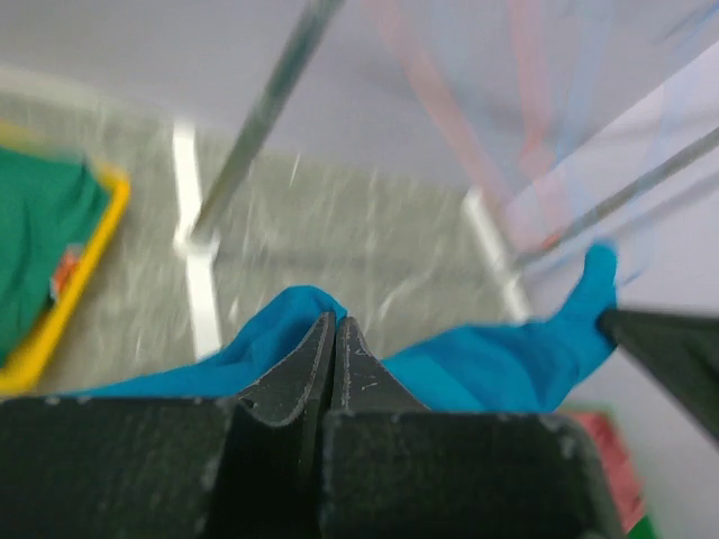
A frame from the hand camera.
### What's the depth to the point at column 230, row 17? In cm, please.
Roughly 53.6 cm

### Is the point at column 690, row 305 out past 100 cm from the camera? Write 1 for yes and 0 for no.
0

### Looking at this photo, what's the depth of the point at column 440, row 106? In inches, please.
Roughly 28.0 in

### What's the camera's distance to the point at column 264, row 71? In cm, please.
Roughly 60.6 cm

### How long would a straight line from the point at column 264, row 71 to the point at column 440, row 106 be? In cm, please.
Roughly 28.5 cm

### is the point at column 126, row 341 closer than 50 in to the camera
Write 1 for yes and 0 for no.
1

